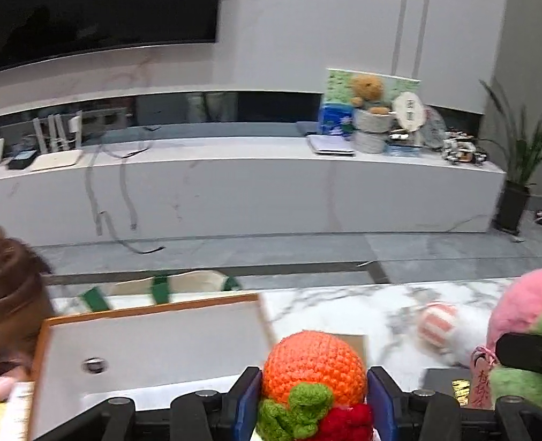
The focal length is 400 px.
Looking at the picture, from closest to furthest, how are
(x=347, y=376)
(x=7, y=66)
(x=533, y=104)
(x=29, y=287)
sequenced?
(x=347, y=376) < (x=29, y=287) < (x=7, y=66) < (x=533, y=104)

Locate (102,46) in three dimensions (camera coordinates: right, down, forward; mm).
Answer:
(-609, -632, 1248)

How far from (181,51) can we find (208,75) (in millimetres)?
144

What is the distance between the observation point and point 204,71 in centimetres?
144.6

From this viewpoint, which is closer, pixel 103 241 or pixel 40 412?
pixel 40 412

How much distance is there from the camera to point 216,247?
1426mm

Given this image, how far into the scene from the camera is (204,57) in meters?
1.42

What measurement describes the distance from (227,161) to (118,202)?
0.42 meters

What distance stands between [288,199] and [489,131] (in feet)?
3.49

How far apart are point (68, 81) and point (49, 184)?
422mm

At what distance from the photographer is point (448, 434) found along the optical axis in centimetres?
6.9

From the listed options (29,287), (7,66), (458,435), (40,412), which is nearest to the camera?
(458,435)

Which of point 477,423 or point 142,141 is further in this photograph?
point 142,141

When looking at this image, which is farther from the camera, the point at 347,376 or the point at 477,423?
the point at 347,376

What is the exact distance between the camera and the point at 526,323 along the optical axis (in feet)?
0.60

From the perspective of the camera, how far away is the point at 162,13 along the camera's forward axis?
1226mm

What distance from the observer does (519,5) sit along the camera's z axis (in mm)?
1381

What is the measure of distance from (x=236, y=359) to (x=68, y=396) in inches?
7.38

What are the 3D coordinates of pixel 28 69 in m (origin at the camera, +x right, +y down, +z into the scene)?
(-0.971, -0.632, 1.304)

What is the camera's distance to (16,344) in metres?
0.38

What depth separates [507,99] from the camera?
158.9 cm

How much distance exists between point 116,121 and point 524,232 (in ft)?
6.21

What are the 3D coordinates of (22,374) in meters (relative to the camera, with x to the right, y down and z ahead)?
(-0.291, 0.160, 0.370)
